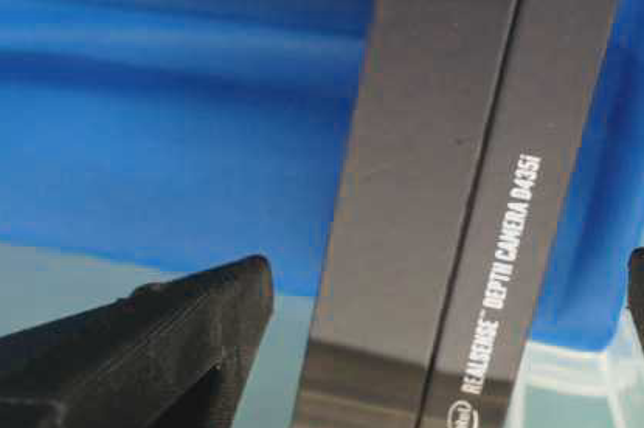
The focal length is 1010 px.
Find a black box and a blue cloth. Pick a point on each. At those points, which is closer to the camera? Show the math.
Black box: at (466, 160), depth: about 23.0 cm
Blue cloth: at (146, 82), depth: about 32.4 cm
Depths: 23.0 < 32.4
Closer: black box
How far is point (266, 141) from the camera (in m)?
0.33
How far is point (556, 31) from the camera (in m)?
0.22
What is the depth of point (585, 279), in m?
0.34
